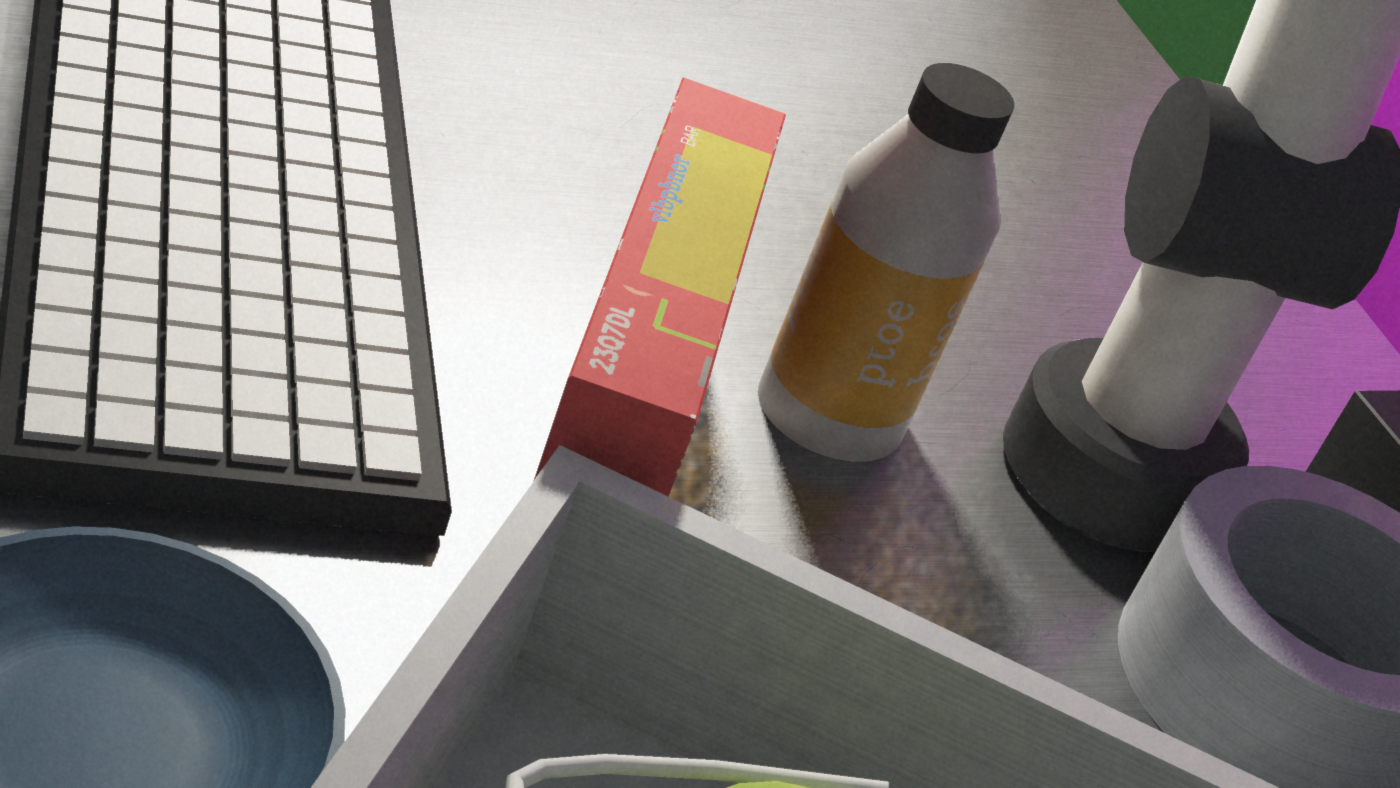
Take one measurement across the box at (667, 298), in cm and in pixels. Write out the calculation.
Actual size ≈ 3.5 cm
Endpoints: (605, 278), (726, 318)
Size in pixels = sqrt((726 - 605)^2 + (318 - 278)^2) = 127 px
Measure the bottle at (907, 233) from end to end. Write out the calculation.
Actual size ≈ 13.6 cm
Endpoints: (817, 452), (975, 70)
Size in pixels = sqrt((975 - 817)^2 + (452 - 70)^2) = 413 px
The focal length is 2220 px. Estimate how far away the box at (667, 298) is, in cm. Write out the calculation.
Distance from the camera = focal length * actual size / size in pixels = 2220 * 3.5 / 127 = 61.2 cm
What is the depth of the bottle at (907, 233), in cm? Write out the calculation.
Distance from the camera = focal length * actual size / size in pixels = 2220 * 13.6 / 413 = 73.1 cm
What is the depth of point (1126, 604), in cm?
71.7
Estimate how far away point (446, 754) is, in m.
0.562
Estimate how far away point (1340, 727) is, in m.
0.645
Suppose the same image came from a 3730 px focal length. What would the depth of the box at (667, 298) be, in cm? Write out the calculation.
Distance from the camera = focal length * actual size / size in pixels = 3730 * 3.5 / 127 = 102.8 cm
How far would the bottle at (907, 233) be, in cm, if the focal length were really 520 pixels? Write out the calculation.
Distance from the camera = focal length * actual size / size in pixels = 520 * 13.6 / 413 = 17.1 cm
